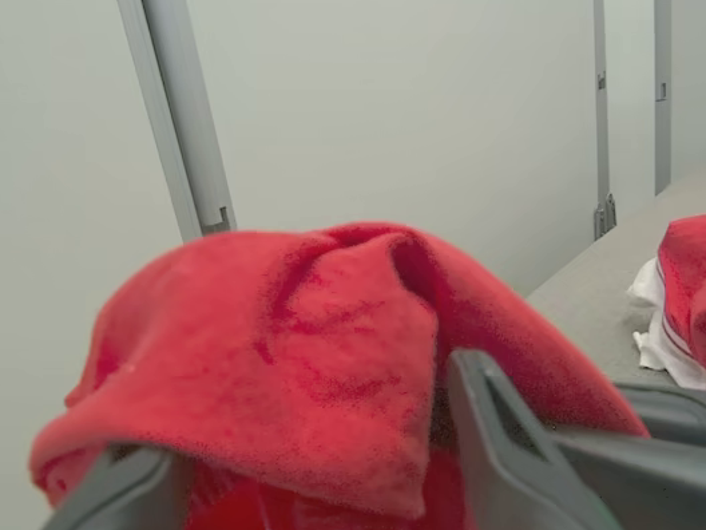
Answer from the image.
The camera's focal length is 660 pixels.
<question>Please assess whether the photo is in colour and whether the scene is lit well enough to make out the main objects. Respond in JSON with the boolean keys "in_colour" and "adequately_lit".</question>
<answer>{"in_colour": true, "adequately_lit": true}</answer>
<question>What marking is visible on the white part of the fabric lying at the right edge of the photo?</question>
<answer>A thin dark stripe runs along the white part of the fabric.</answer>
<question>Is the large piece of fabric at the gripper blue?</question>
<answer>No, the large piece of fabric at the gripper is red.</answer>
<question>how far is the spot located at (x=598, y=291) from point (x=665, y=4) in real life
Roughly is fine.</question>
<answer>Approximately 33 in.</answer>
